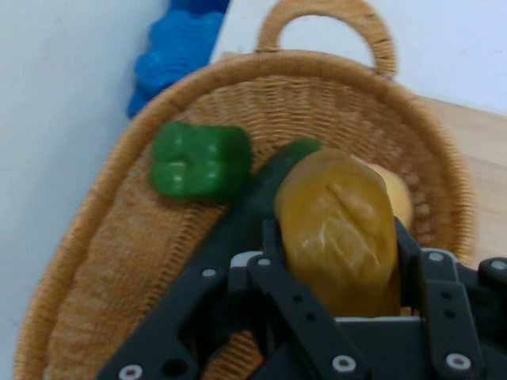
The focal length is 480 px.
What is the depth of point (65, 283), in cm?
38.2
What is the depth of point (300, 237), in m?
0.161
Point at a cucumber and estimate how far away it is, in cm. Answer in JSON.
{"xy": [236, 233], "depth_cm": 35.8}
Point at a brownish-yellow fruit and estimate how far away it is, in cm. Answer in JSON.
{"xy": [333, 206], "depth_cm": 16.5}
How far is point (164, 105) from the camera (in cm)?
40.3
